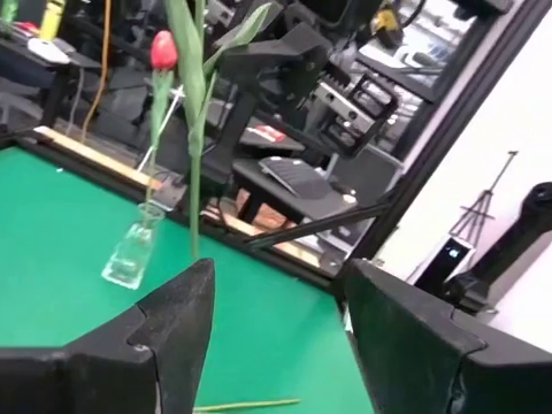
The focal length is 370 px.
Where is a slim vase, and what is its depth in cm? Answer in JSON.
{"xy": [127, 265], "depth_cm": 50.5}
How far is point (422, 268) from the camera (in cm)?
200.5
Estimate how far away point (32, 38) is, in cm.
196.1
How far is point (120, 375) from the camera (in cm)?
4.5
